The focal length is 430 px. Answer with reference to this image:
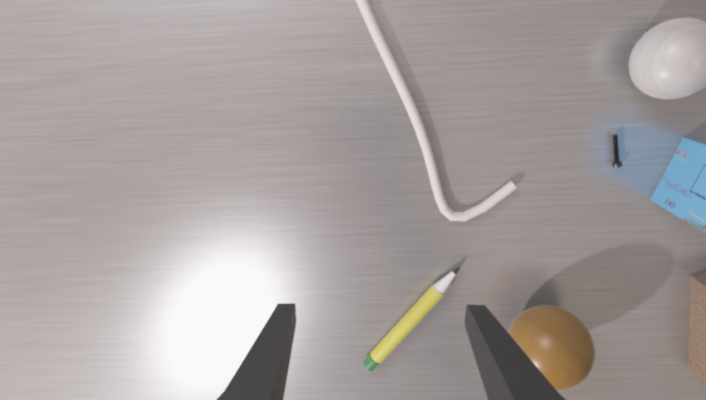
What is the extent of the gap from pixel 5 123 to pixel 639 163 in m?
0.426

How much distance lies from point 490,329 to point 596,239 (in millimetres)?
210

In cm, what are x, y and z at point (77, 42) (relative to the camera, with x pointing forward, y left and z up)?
(27.0, 17.3, 9.9)

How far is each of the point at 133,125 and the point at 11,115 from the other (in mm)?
83

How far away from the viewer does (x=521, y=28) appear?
0.256 m

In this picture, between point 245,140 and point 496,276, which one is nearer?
point 245,140

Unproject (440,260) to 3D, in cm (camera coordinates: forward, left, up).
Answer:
(31.6, -6.5, -4.4)

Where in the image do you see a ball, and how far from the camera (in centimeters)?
(555, 344), 28.0 centimeters

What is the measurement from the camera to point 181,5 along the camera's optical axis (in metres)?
0.260

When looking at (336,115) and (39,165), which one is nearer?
(336,115)

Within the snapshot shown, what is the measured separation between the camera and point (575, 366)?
0.910 feet

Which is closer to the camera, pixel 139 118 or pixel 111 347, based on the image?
pixel 139 118

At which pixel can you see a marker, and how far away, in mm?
(408, 322), 324 mm

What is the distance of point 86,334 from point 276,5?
0.994 feet

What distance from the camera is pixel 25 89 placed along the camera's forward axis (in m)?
0.282

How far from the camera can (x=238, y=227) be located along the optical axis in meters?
0.313

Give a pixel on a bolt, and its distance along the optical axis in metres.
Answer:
(616,154), 0.278 metres

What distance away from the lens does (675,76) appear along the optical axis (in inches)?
8.88

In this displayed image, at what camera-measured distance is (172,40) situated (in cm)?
26.7

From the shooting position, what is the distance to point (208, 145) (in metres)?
0.291
